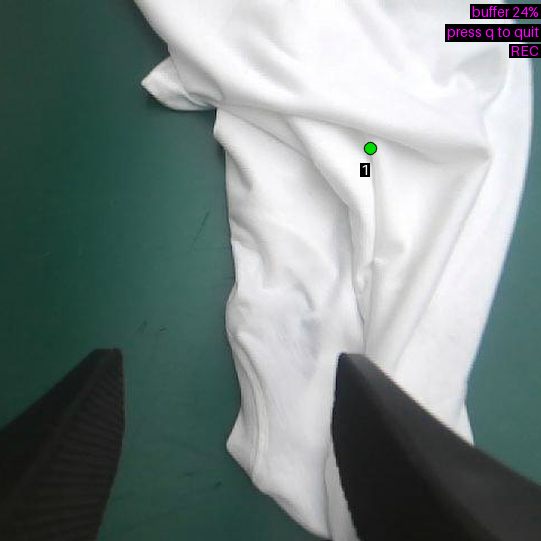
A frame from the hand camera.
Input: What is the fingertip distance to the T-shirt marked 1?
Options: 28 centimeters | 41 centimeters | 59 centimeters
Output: 28 centimeters
